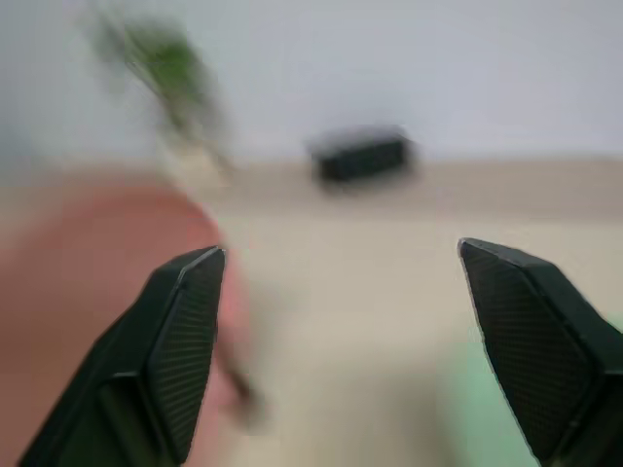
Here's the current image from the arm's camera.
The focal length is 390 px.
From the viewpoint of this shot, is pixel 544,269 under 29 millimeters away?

No.

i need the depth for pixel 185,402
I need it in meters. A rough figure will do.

0.07 meters.

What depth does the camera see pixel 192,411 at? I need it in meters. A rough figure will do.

0.07 meters.

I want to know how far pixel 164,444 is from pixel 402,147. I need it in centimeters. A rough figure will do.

56 centimeters.

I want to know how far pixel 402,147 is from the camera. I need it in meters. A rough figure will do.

0.57 meters.

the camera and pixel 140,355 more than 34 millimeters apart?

Yes.

